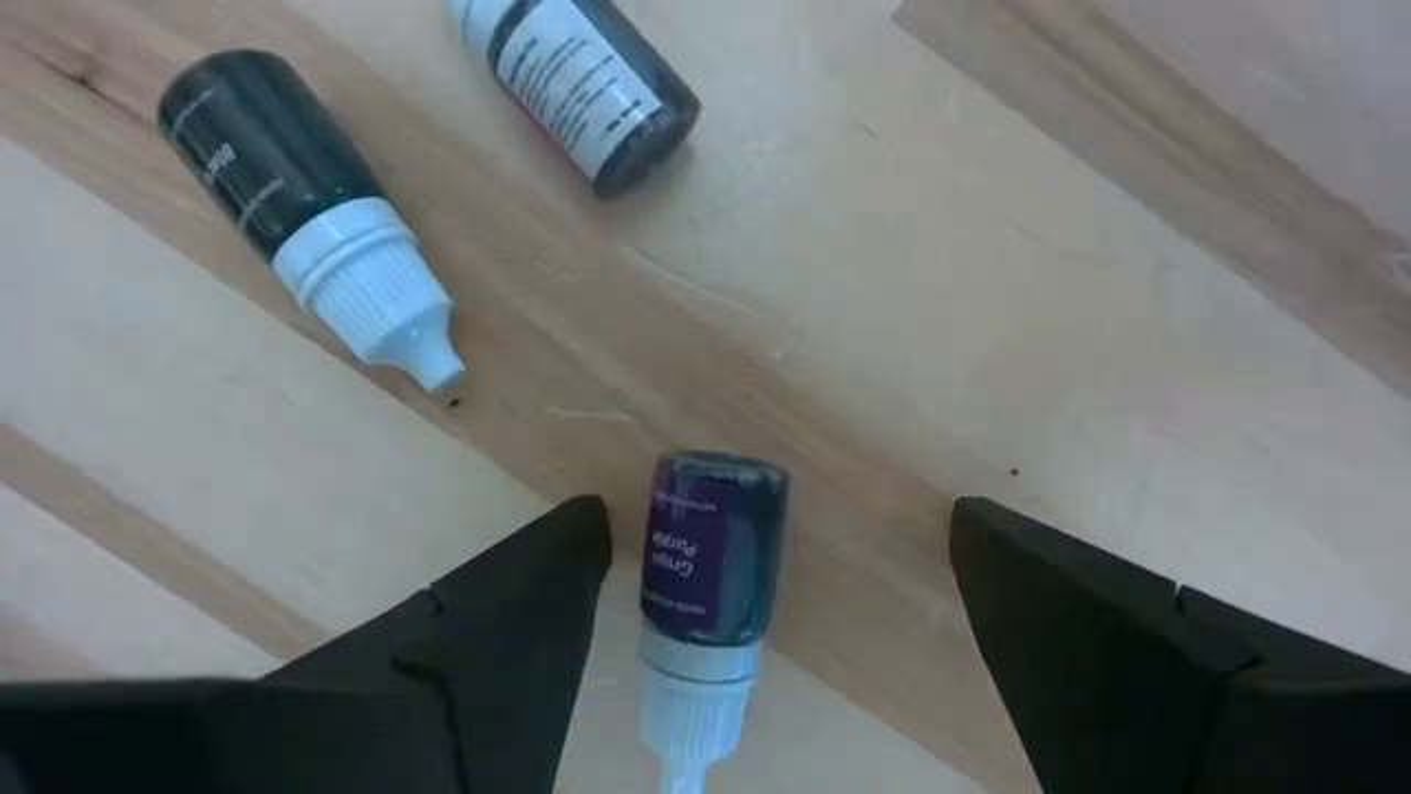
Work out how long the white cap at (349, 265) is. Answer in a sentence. Tip to tip, the white cap at (349, 265) measures about 26mm.
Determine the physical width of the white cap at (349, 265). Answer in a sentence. To grasp the white cap at (349, 265), the gripper must open about 14mm.
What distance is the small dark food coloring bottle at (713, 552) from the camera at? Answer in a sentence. The z-distance from the camera to the small dark food coloring bottle at (713, 552) is 90mm.
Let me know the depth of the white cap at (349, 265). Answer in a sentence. The white cap at (349, 265) is at a depth of 89mm.
